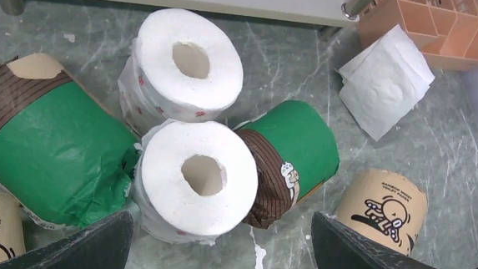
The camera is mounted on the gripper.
I'm trying to figure out the layout here. Is the tan-wrapped roll at <383, 205> on the left or the right of the green roll at <290, 142> in the photo?
Answer:
right
Keeping the green-wrapped roll at <40, 134> still, would the gripper need to go left to be in line with it?
Answer:
yes
If the tan-wrapped roll at <383, 205> is the reference, is the green-wrapped roll at <40, 134> farther from the camera or closer?
Answer:
closer
Would the fingertips move past the green roll at <290, 142> with the gripper advancing 30 centimeters?
Answer:
yes
